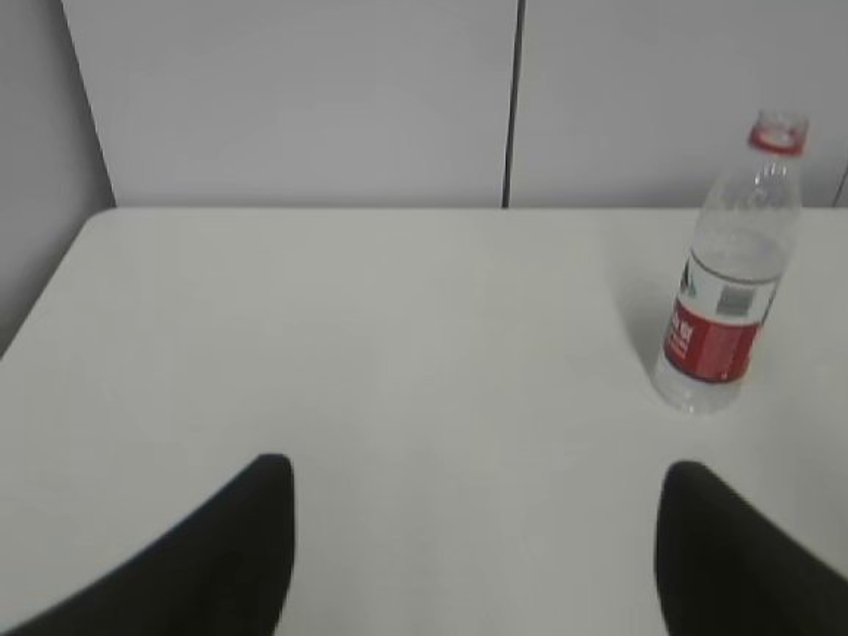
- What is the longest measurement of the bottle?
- 8.5 in
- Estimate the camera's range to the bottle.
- 17.9 in
